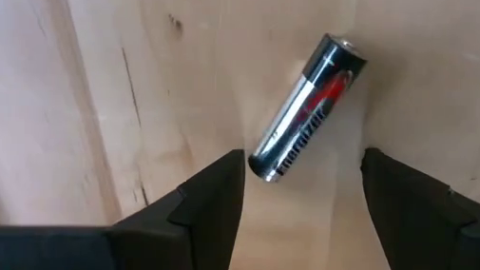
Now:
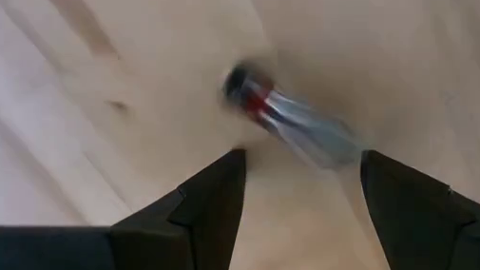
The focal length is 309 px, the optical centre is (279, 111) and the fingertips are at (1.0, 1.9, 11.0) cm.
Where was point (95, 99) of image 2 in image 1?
[158, 7]
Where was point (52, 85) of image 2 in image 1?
out of view
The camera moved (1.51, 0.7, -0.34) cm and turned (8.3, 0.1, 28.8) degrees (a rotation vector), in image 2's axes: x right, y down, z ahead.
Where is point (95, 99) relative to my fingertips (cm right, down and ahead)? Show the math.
Match in image 1: (158, 7)
Lens distortion: small
Corrected for the turn = (158, 7) rotated by (-8.3, -0.1, -28.8) degrees = (137, 122)
Shift in x = 137 - 95 = 42 px
Pixels from centre = 137 - 279 = -142 px
Depth = (focal length * move right - pixels from centre * move ahead) / shift = (309 * 1.51 - (-142) * (-0.34)) / 42 = (466.59 - 48.28) / 42 = 418.31 / 42 = 10.0 cm
Right of the camera = (x - centre x) * depth / focal length = (95 - 279) * 10.0 / 309 = -6.0 cm
Down from the camera = (y - centre y) * depth / focal length = (99 - 111) * 10.0 / 309 = -0.4 cm
Offset = (right, down, depth) - fingertips = (-6.0, -0.4, 10.0) - (1.0, 1.9, 11.0) = (-7.0, -2.3, -1.0) cm
If I closed now, would that point be between the fingertips? no
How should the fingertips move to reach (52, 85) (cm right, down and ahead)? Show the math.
Match in image 1: out of view, so can't triangulate
Depth by eye ~ 9.6 cm
Right of the camera = (x - centre x) * depth / focal length = (52 - 279) * 9.6 / 309 = -7.1 cm
Down from the camera = (y - centre y) * depth / focal length = (85 - 111) * 9.6 / 309 = -0.8 cm
Offset = (right, down, depth) - fingertips = (-7.1, -0.8, 9.6) - (1.0, 1.9, 11.0) = (-8.1, -2.7, -1.4) cm
If I closed now, would that point be between the fingertips? no
